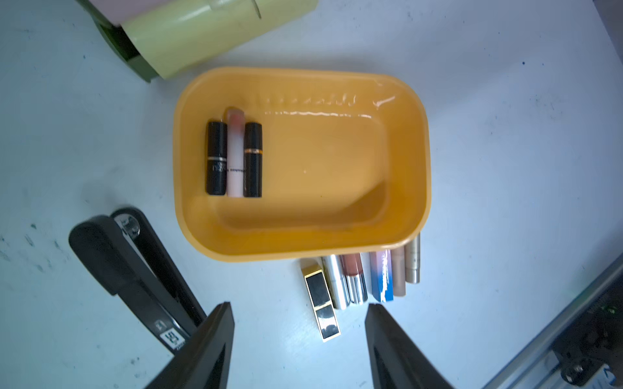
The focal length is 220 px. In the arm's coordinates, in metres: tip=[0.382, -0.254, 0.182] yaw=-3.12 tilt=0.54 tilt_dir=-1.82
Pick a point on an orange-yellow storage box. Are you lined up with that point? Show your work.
Orange-yellow storage box: at (323, 175)
Going straight down, the gripper lands at: (288, 256)
Offset right in the picture ≈ 0.048 m
Offset up in the picture ≈ 0.078 m
Picture right, in the arm's axes = (cos(yaw), sin(yaw)) = (cos(-3.12), sin(-3.12)) = (-1.000, -0.022)
Picture up, in the arm's axes = (-sin(yaw), cos(yaw)) = (0.022, -1.000)
Move = offset right * picture right + offset up * picture up = 0.048 * (-1.000, -0.022) + 0.078 * (0.022, -1.000) = (-0.046, -0.079) m
Target = tip + move = (0.382, -0.254) + (-0.046, -0.079) = (0.336, -0.333) m
Length of the move = sqrt((-0.046)^2 + (-0.079)^2) = 0.091 m
Lined up (within 0.02 m)? 0.091 >= 0.02, so no
